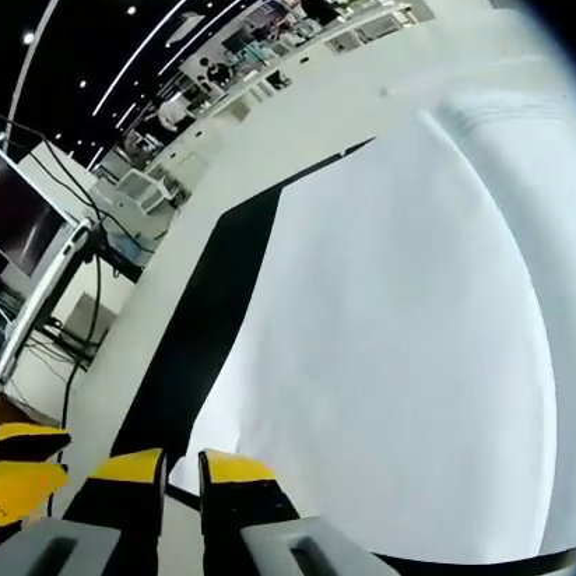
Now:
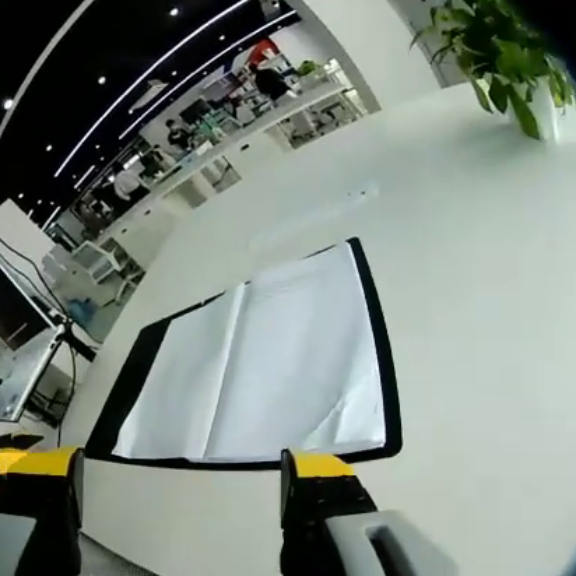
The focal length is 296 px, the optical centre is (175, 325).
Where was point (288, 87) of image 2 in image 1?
[337, 13]
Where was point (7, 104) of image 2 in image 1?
[28, 38]
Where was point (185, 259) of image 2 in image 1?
[273, 132]
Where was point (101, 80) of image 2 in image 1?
[131, 10]
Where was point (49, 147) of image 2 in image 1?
[83, 83]
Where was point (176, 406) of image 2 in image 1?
[388, 348]
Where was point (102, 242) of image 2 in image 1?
[150, 170]
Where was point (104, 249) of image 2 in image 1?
[152, 177]
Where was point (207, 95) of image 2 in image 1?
[251, 20]
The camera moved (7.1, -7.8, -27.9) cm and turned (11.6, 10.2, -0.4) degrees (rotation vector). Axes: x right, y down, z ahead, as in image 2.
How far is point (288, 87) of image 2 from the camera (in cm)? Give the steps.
Match in image 1: (337, 13)
Lens distortion: too large to triangulate
Depth ~ 311.1 cm
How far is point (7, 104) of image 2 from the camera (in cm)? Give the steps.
Match in image 1: (28, 38)
Lens distortion: too large to triangulate
Depth ~ 197.8 cm
